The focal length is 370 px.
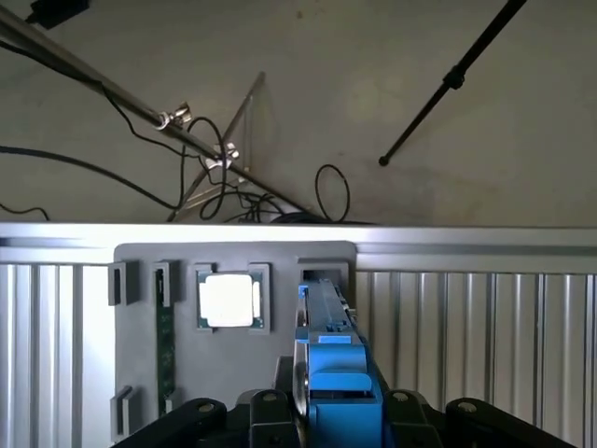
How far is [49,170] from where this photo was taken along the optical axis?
117.9 centimetres

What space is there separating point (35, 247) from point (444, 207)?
3.386 feet

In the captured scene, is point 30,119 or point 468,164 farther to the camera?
point 30,119

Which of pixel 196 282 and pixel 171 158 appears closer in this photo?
pixel 196 282

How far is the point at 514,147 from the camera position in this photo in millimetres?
1093

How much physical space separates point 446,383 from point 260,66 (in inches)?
42.76

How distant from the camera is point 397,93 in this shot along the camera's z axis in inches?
44.32

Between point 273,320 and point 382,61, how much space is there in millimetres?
1058

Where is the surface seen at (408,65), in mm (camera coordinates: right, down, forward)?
(341, -503, 1128)

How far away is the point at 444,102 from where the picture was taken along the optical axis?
1112 mm

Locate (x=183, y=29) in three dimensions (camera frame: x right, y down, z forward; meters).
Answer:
(-0.367, -0.638, 1.167)

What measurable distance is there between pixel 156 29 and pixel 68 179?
22.12 inches

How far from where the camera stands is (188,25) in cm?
116.6

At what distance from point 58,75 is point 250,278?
128.3 centimetres

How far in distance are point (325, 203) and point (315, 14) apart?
0.597m

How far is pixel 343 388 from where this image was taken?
0.097 m

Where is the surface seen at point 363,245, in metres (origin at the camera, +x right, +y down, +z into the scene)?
(0.055, 0.014, 0.309)

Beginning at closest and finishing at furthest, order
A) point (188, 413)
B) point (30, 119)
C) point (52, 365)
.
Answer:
point (188, 413)
point (52, 365)
point (30, 119)

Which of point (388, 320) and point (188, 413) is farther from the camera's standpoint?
point (388, 320)

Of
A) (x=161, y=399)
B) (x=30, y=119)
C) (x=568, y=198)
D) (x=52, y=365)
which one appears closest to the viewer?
(x=161, y=399)

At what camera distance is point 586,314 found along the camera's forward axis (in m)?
0.301

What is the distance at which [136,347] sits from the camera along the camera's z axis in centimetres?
31.3

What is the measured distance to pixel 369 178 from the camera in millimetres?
1119
